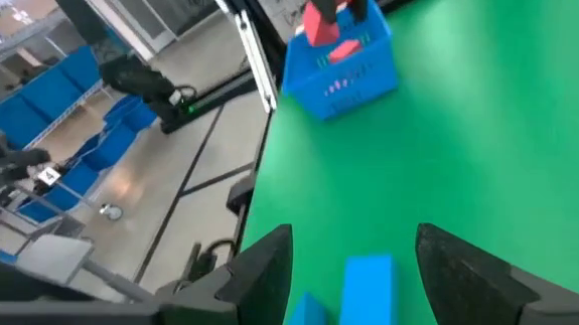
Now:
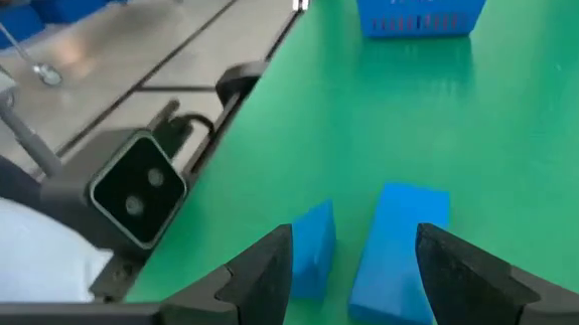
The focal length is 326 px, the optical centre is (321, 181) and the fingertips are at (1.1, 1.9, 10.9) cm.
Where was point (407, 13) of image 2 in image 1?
[347, 93]
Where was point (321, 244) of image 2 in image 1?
out of view
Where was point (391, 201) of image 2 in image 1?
[355, 273]
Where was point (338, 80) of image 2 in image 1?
[311, 165]
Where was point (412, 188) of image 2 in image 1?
[368, 257]
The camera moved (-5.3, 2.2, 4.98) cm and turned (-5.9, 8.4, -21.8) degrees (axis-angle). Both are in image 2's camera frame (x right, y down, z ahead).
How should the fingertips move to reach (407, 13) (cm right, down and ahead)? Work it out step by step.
Same point in image 1: (347, 93)
Lens distortion: small
With the camera's turn undone = (347, 93) rotated by (5.9, -8.4, 21.8) degrees = (338, 65)
Parallax in x = 338 - 407 = -69 px
Pixels from centre = 338 - 321 = 17 px
Depth = (focal length * move right - pixels from centre * move ahead) / parallax = (326 * (-5.3) - 17 * 4.98) / (-69) = (-1727.8 - 84.66) / (-69) = -1812.46 / (-69) = 26.3 cm
Right of the camera ≈ 7.0 cm
Down from the camera ≈ -13.8 cm
Offset = (right, down, depth) - fingertips = (7.0, -13.8, 26.3) - (1.1, 1.9, 10.9) = (5.9, -15.7, 15.4) cm
Would the fingertips close on that exact spot? no
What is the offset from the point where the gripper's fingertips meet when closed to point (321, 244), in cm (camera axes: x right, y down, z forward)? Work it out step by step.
Same point in image 1: out of view, so can't triangulate
Depth by eye ≈ 12.5 cm
Right of the camera = (x - centre x) * depth / focal length = (321 - 321) * 12.5 / 326 = 0.0 cm
Down from the camera = (y - centre y) * depth / focal length = (244 - 181) * 12.5 / 326 = 2.4 cm
Offset = (right, down, depth) - fingertips = (0.0, 2.4, 12.5) - (1.1, 1.9, 10.9) = (-1.1, 0.5, 1.6) cm
Would the fingertips close on that exact spot? maybe
